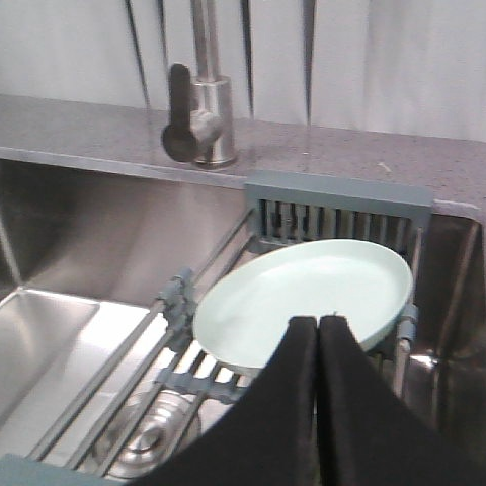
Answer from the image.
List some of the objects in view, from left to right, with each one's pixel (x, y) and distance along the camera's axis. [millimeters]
- metal faucet: [199, 129], 500 mm
- white oval plate: [241, 321], 434 mm
- gray dish rack: [282, 209], 531 mm

